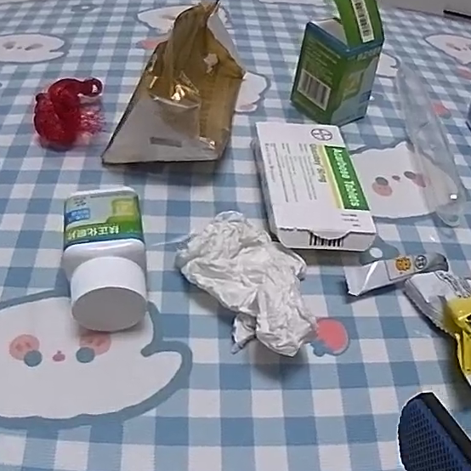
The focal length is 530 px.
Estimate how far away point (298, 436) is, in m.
0.230
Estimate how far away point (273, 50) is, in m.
0.487
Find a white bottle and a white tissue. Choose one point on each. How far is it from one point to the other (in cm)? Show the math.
White bottle: pixel (104, 229), depth ≈ 25.6 cm
White tissue: pixel (231, 259), depth ≈ 27.8 cm
Offset in the image plane ≈ 6.6 cm
Depth offset = 27.8 - 25.6 = 2.2 cm
Total distance = √(offset in the image plane² + depth offset²) = √(6.6² + 2.2²) = 7.0 cm
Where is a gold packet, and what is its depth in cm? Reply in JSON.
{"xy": [179, 113], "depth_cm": 30.5}
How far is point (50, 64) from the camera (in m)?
0.458
